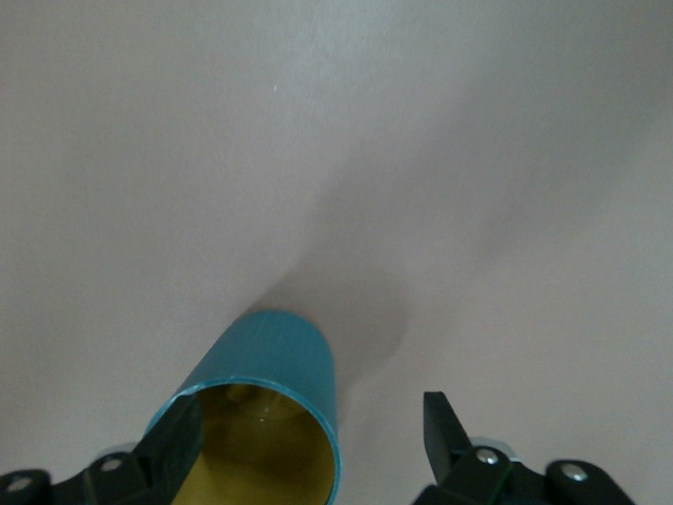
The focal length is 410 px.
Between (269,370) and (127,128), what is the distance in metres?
0.164

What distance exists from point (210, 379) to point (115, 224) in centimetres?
13.5

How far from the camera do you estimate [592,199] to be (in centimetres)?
24.0

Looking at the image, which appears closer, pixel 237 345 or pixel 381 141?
pixel 237 345

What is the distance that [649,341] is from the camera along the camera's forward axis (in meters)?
0.256

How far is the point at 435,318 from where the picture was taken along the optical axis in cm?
25.1

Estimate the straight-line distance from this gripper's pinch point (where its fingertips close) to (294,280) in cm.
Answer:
9.4

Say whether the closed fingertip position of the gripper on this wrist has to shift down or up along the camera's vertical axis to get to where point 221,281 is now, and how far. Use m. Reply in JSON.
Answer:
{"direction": "up", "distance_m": 0.043}

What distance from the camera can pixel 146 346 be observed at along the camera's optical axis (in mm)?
250

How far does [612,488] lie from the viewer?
91mm

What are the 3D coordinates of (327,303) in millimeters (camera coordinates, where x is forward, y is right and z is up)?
(248, -7, -30)

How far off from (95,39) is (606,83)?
28.6cm

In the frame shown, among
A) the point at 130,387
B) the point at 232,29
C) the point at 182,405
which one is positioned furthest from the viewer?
the point at 130,387

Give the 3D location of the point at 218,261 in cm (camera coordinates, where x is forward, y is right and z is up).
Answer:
(24.3, -7.2, -0.4)

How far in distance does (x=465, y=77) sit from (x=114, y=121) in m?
0.200

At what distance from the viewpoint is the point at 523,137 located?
23.3 cm

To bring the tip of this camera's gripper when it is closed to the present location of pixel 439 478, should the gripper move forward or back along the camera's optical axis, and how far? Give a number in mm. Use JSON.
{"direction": "back", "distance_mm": 42}

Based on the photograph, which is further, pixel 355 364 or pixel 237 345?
pixel 355 364

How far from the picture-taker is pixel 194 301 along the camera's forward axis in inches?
9.69

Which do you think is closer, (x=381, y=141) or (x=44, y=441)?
(x=381, y=141)

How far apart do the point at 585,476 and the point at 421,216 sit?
0.164 m

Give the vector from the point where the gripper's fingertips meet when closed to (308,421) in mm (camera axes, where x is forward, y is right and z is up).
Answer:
(75, -7, -39)

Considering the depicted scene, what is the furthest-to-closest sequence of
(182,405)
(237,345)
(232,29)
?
(232,29) → (237,345) → (182,405)

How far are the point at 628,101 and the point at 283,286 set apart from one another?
0.227m

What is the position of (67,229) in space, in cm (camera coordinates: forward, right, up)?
(23.8, -16.0, 1.4)

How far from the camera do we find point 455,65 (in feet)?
0.743

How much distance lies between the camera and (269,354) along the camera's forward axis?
177 mm
